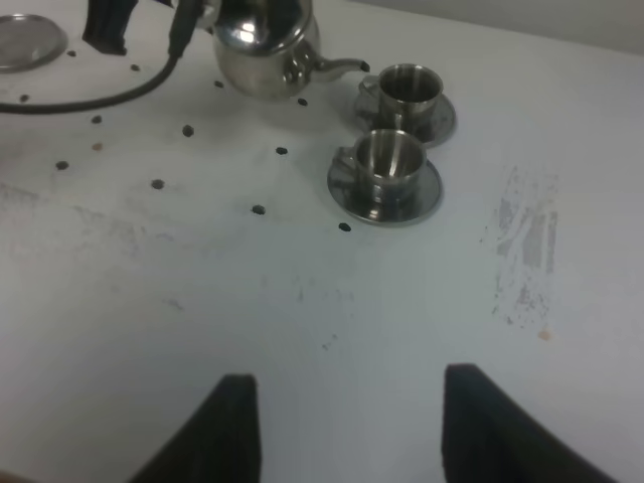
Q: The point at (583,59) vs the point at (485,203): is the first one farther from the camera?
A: Yes.
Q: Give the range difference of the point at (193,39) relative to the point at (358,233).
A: 169 mm.
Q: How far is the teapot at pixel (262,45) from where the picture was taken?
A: 454 mm.
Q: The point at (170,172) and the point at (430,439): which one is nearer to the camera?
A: The point at (430,439).
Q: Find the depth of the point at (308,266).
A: 464 mm.
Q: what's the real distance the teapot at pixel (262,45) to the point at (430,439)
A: 298 mm.
